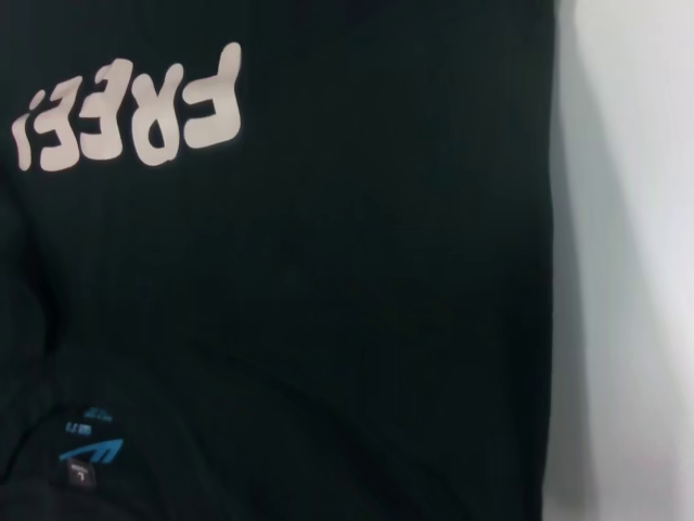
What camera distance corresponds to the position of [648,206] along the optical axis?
22.1 cm

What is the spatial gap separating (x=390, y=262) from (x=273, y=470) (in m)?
0.095

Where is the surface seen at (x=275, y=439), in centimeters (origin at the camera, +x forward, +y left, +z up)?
(26.5, 3.1, -7.1)

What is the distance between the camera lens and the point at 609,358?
227 mm

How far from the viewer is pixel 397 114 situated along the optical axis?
25.8cm

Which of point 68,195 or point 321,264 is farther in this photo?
point 68,195

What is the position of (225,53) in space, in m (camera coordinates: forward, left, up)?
(0.309, 0.060, 0.098)

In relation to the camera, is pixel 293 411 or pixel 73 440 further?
pixel 73 440

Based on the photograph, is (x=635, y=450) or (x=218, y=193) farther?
(x=218, y=193)

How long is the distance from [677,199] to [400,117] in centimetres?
10.3

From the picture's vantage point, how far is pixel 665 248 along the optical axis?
21.8cm

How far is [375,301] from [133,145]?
16.1 centimetres

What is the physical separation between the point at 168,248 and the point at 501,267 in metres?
0.163

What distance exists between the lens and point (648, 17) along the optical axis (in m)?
0.222

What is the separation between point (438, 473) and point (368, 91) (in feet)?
0.489

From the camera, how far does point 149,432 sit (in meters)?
0.296

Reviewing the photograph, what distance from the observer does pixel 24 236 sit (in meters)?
0.365

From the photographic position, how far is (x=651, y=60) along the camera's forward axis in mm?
221

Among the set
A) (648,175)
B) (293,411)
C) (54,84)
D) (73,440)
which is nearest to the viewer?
(648,175)

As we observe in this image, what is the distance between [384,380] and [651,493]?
9.7 cm

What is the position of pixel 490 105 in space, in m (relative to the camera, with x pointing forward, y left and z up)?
(0.239, -0.050, 0.057)

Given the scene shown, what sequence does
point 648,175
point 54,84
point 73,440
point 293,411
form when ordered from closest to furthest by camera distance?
point 648,175 → point 293,411 → point 73,440 → point 54,84

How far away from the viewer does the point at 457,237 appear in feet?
0.790
